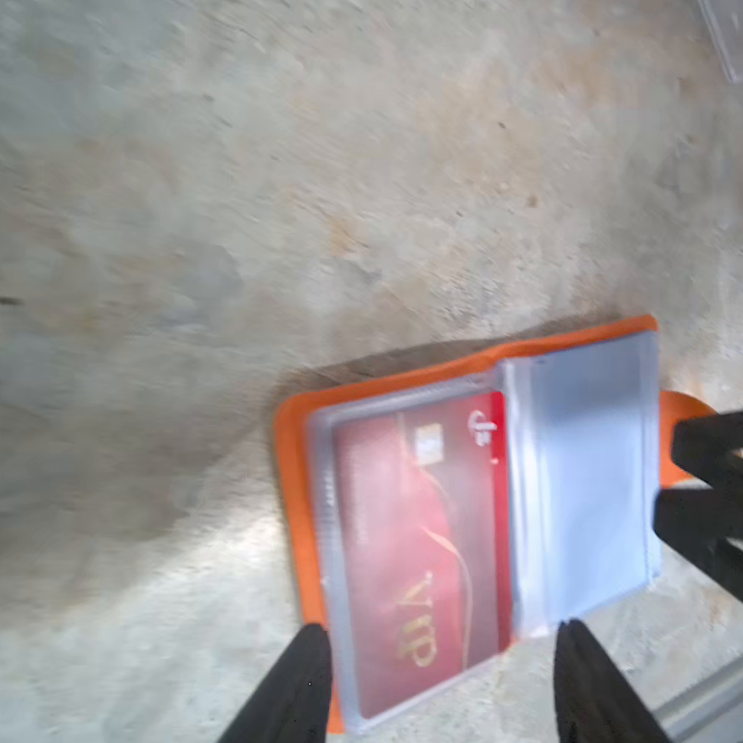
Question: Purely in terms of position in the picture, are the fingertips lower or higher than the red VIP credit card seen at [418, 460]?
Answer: Lower.

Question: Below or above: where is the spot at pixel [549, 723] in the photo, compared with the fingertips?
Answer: Below.

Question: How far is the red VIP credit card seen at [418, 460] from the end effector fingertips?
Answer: About 5.9 cm.

